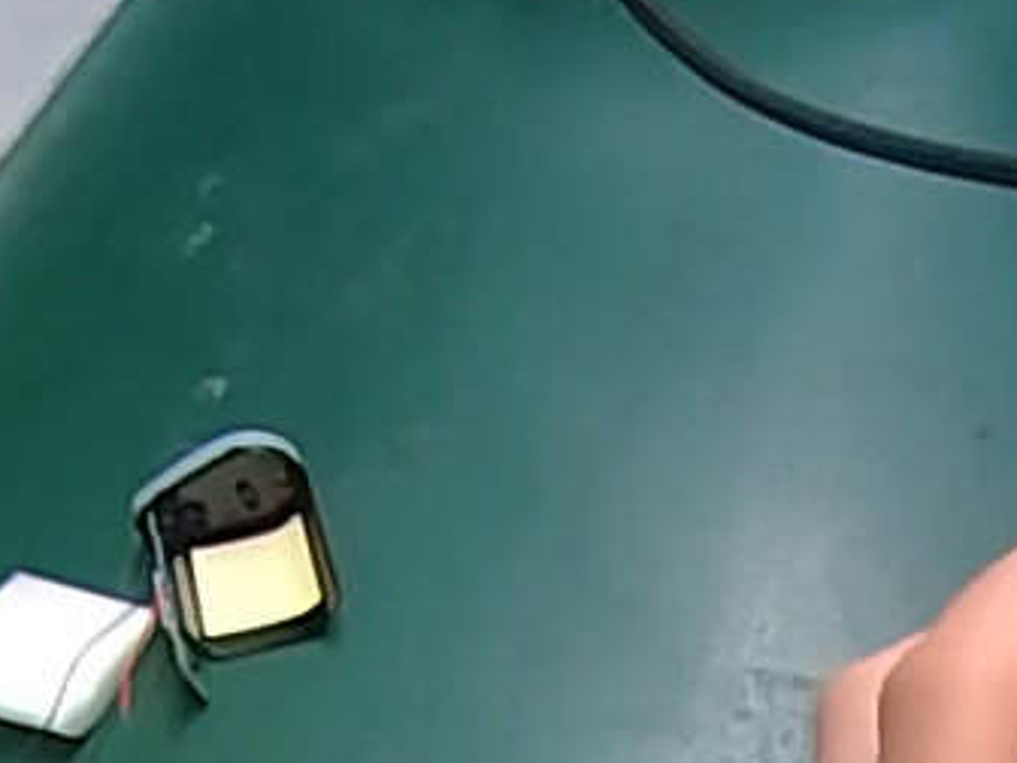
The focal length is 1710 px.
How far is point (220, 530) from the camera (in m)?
0.346
